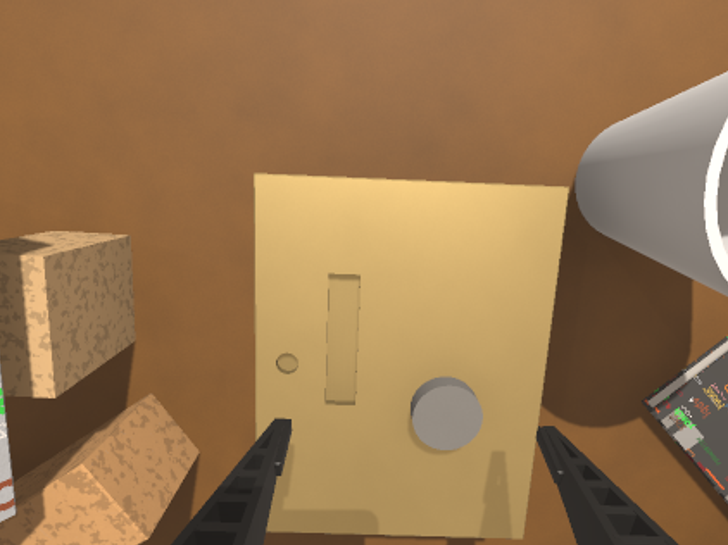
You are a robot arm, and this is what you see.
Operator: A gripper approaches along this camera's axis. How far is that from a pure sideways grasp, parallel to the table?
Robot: ~79°
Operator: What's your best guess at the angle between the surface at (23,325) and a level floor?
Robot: ~0°
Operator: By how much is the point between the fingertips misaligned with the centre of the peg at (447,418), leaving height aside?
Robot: ~2 cm
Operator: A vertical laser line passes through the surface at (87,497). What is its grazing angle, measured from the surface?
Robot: ~90°
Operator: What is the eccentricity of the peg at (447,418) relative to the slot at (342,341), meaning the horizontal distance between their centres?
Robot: ~5 cm
